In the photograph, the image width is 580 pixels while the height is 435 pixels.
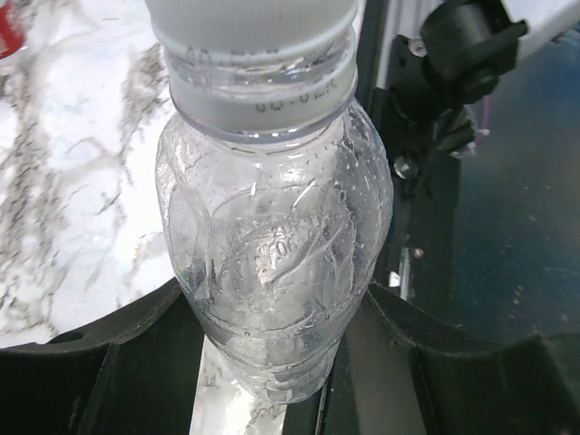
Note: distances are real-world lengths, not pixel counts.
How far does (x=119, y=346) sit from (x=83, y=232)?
26.5 cm

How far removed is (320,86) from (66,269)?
29.5 cm

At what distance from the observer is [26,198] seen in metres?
0.288

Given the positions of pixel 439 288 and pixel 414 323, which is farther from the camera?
pixel 439 288

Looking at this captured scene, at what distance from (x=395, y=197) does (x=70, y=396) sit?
1.269ft

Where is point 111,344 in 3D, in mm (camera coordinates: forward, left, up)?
(68, 34, -24)

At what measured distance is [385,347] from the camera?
7.9cm

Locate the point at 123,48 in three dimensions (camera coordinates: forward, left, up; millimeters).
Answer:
(351, 160, 163)

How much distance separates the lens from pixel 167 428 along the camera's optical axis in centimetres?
9.4

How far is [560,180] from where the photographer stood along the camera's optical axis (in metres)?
0.506

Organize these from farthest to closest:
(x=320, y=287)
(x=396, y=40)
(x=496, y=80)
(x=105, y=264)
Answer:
(x=396, y=40) > (x=496, y=80) > (x=105, y=264) > (x=320, y=287)

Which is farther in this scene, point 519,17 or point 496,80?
point 496,80

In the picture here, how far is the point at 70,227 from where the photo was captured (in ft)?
0.961

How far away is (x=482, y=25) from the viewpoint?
30.6cm

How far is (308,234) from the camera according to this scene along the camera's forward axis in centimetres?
7.3

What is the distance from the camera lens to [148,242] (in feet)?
1.017

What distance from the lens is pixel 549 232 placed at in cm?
47.3

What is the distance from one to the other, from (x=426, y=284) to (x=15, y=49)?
0.439 m

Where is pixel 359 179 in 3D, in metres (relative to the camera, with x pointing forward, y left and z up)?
(0.079, -0.015, 0.008)

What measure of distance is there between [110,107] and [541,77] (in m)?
0.609

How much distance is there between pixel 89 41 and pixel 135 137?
0.346 ft

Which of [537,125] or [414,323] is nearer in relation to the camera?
[414,323]

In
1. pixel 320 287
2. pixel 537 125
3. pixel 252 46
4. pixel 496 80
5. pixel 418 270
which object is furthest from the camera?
pixel 537 125
